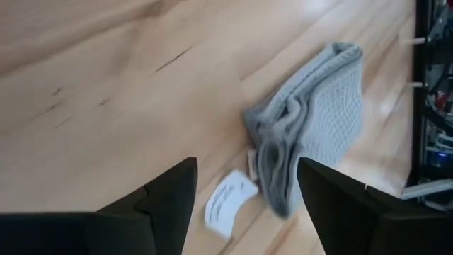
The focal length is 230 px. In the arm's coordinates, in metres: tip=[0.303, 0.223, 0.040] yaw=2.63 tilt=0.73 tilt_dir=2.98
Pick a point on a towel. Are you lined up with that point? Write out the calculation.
Towel: at (311, 127)
Spot straight below the gripper: (192, 151)
Gap right in the image ≈ 0.106 m
Gap up in the image ≈ 0.010 m
Image right, in the arm's axes = (cos(yaw), sin(yaw)) = (cos(2.63), sin(2.63)) = (-0.872, 0.490)
Image up, in the arm's axes = (-sin(yaw), cos(yaw)) = (-0.490, -0.872)
Move = gap right × image right + gap up × image up = 0.106 × (-0.872, 0.490) + 0.010 × (-0.490, -0.872) = (-0.097, 0.043) m
Goal = tip + move = (0.303, 0.223) + (-0.097, 0.043) = (0.206, 0.266) m
Distance to move = √((-0.097)² + 0.043²) = 0.106 m
Lined up (within 0.02 m)? 0.106 ≥ 0.02, so no
